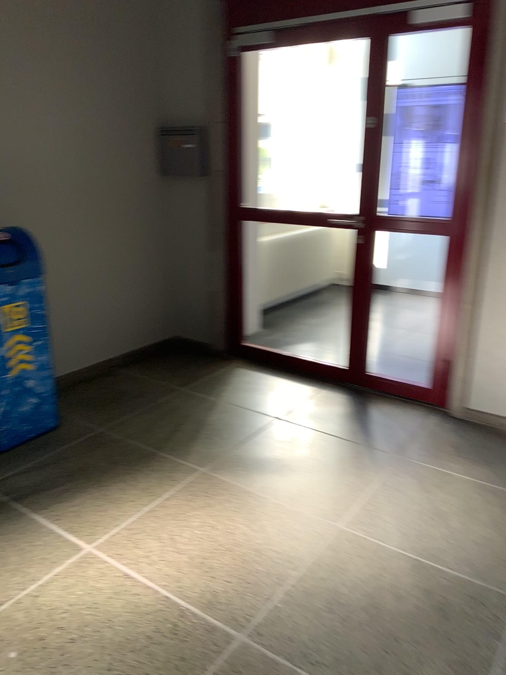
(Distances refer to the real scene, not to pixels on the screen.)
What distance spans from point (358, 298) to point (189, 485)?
5.32 ft

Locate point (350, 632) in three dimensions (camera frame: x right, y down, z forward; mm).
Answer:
(306, 944, 1785)

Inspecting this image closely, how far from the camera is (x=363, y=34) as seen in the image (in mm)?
3109

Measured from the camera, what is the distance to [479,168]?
2.88 metres

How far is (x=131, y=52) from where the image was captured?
364 cm

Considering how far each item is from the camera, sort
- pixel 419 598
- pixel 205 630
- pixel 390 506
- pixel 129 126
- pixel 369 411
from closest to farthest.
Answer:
pixel 205 630
pixel 419 598
pixel 390 506
pixel 369 411
pixel 129 126

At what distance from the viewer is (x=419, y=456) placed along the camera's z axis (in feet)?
9.27

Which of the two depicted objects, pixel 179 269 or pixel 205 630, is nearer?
pixel 205 630

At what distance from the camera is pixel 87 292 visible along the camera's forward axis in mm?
3707

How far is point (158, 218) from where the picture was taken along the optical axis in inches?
162

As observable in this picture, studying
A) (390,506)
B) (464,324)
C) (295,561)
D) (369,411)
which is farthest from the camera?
(369,411)

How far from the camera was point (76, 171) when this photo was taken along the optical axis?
11.4 ft

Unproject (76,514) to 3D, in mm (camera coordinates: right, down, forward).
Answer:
(-742, 746, 2346)

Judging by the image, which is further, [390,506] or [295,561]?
[390,506]

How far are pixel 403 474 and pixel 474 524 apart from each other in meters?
0.42

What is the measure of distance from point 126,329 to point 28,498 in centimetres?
177

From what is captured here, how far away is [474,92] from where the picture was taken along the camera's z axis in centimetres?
283

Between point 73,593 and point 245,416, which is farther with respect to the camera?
point 245,416

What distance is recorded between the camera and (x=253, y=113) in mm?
4051

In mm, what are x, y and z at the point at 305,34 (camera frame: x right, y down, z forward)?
(302, -1761, 3285)

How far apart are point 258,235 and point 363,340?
136 cm

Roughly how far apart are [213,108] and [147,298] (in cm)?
141

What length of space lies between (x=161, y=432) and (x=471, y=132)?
7.41 feet
